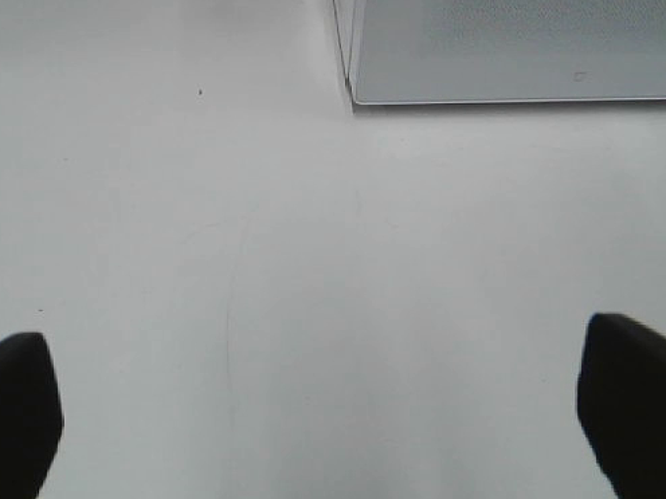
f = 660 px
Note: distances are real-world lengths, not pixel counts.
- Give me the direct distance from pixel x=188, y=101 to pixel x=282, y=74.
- 8.4 cm.
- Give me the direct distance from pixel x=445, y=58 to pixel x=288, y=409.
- 28.0 cm.
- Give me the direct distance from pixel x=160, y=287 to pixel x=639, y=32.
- 38.4 cm.
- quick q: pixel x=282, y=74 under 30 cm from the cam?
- No.
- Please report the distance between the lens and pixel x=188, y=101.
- 53.4 cm.
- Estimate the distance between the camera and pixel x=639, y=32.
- 48.7 cm.
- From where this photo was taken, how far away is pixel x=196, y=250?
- 44.0 cm.
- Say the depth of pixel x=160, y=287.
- 42.1 cm.
